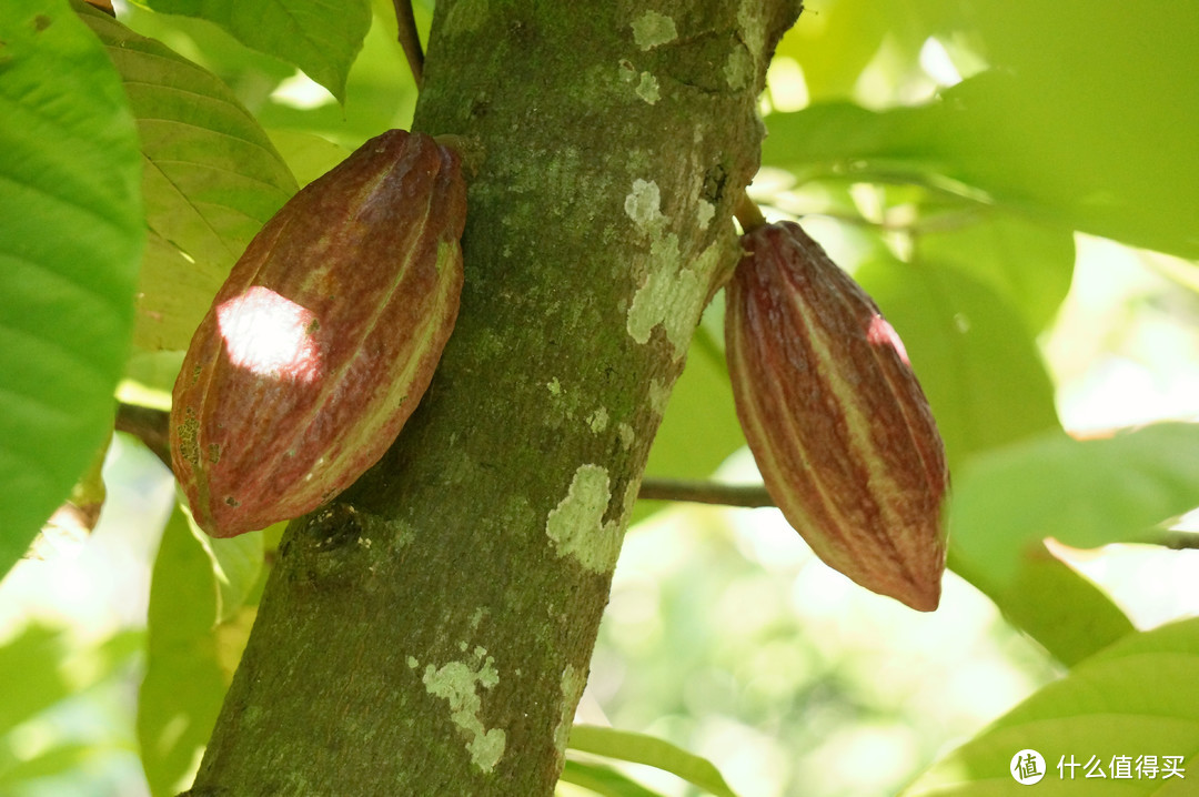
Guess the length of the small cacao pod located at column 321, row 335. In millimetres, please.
155 millimetres

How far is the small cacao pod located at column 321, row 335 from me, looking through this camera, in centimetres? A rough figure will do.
61 centimetres

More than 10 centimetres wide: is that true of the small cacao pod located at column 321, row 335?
no

